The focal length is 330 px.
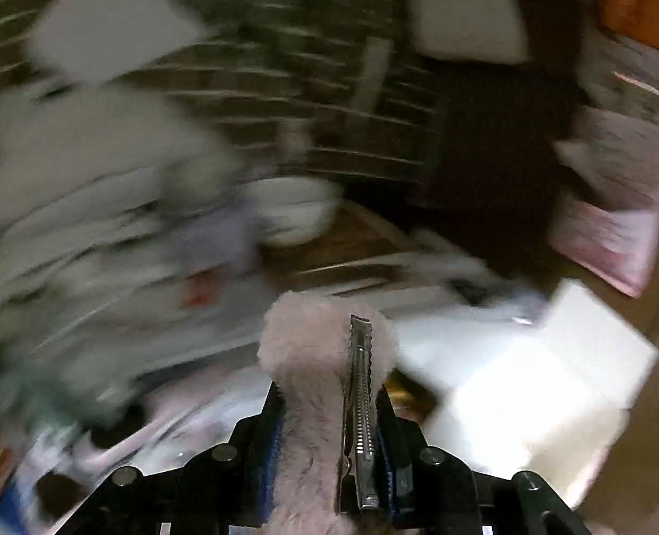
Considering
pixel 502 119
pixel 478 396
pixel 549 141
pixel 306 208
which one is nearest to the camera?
pixel 478 396

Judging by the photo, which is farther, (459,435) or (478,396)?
(478,396)

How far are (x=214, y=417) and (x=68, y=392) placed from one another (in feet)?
0.547

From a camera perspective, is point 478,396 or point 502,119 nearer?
point 478,396

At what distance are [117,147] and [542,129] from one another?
0.679m

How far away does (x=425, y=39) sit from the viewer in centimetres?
57.0

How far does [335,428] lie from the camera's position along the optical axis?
0.095m

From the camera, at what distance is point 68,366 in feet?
0.806

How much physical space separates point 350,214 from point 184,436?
364 mm

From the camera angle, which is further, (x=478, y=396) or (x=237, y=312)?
(x=237, y=312)

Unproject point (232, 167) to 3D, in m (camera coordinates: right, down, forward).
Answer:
(-0.135, -0.143, 0.439)

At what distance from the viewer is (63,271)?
261 millimetres

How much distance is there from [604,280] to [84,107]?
810mm

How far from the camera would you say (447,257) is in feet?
1.864

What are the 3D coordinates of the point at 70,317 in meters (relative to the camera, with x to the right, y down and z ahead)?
(-0.259, 0.041, 0.255)

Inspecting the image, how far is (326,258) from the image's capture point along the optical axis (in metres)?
0.380

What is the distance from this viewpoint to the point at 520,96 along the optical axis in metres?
0.512

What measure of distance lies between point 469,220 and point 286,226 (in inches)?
18.73

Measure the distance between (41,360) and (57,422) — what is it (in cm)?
6.8

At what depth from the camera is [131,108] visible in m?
0.345

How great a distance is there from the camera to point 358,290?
399mm

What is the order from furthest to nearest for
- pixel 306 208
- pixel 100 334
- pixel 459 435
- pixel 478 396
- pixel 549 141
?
pixel 549 141 > pixel 306 208 > pixel 100 334 > pixel 478 396 > pixel 459 435

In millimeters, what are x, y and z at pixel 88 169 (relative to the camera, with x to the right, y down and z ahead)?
(-288, -130, 311)
